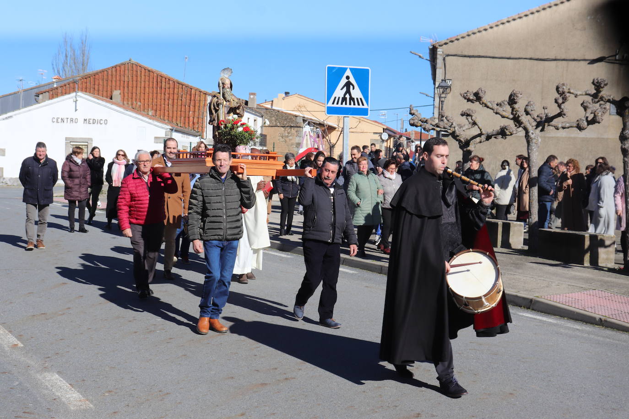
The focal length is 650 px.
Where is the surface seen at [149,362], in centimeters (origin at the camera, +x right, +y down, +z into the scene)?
(-146, 136, 576)

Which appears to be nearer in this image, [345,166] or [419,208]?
[419,208]

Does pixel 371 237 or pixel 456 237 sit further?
pixel 371 237

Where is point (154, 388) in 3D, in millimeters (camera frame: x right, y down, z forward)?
(-1254, 1405, 5109)

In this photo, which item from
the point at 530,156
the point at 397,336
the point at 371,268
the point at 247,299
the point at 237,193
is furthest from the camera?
the point at 530,156

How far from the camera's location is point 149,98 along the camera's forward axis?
4712 cm

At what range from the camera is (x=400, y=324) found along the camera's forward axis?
517 centimetres

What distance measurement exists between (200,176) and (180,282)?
316 cm

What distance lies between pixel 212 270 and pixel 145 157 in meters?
2.48

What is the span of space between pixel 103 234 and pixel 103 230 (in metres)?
0.96

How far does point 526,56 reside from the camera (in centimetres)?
3161

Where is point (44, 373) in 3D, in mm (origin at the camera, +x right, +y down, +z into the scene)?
(-2252, 1367, 5414)

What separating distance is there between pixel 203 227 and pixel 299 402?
2596 millimetres

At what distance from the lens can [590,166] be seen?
57.5 ft

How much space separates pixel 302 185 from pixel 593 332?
12.5 ft

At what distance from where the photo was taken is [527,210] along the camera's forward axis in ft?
52.1

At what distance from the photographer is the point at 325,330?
23.3ft

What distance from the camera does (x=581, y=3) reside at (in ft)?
101

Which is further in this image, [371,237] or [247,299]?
[371,237]

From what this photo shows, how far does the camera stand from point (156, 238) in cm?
858

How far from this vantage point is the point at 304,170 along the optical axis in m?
7.04

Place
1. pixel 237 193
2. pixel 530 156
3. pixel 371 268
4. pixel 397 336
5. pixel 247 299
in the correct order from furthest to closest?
1. pixel 530 156
2. pixel 371 268
3. pixel 247 299
4. pixel 237 193
5. pixel 397 336

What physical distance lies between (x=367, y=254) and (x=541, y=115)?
5993 millimetres
